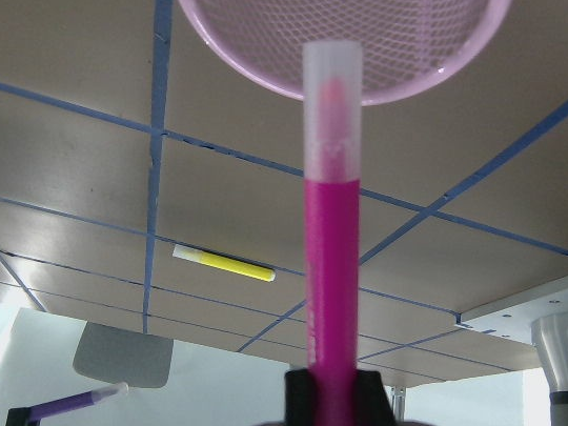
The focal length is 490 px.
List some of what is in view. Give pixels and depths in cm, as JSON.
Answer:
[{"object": "pink pen", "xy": [331, 289], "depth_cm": 13.2}]

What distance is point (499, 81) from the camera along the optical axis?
0.279 meters

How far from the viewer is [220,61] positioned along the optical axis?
0.998 feet

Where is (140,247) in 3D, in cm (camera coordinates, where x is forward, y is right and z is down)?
(64.2, -18.7, 4.5)

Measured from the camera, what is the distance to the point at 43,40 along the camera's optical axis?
0.315 m

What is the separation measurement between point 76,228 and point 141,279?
0.186 metres

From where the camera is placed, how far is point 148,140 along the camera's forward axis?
1.316 feet

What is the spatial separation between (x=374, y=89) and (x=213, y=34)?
0.054 metres

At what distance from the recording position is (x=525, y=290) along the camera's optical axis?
555 mm

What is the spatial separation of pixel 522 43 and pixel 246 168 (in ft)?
0.755

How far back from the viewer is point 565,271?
491mm

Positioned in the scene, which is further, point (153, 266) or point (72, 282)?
point (72, 282)

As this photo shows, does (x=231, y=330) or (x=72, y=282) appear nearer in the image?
(x=72, y=282)

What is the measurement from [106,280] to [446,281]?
0.548 m

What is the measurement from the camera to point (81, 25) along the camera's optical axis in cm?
29.7

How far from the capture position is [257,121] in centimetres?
35.3

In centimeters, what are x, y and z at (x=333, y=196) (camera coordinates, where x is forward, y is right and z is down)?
(12.5, 1.3, -0.4)

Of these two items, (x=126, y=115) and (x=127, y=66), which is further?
(x=126, y=115)
